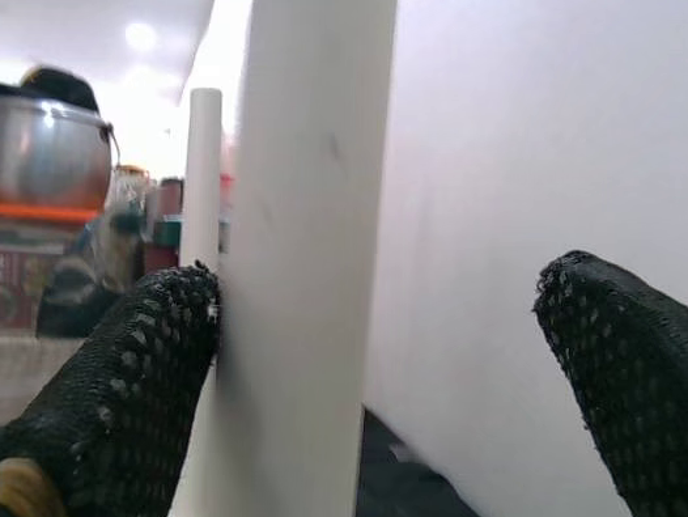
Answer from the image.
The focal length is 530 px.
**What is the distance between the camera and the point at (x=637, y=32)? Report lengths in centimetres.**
roughly 44.7 centimetres

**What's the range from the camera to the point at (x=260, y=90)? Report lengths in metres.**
roughly 0.090 metres

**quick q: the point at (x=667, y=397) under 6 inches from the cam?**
yes

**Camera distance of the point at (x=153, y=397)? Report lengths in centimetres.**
roughly 6.9 centimetres

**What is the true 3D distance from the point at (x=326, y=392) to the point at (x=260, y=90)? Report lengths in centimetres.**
roughly 5.1 centimetres

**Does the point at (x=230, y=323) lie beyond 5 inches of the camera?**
no

